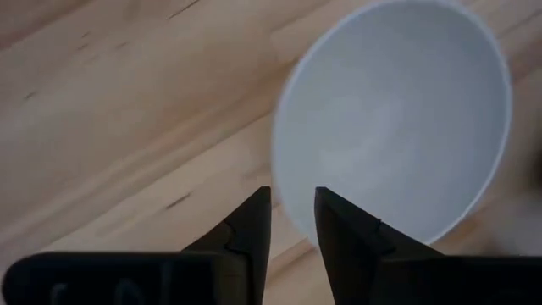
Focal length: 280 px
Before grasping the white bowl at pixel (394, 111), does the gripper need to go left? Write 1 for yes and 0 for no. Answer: 0
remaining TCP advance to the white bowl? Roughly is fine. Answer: Approximately 108 millimetres.
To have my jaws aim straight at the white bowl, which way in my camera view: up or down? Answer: Up.
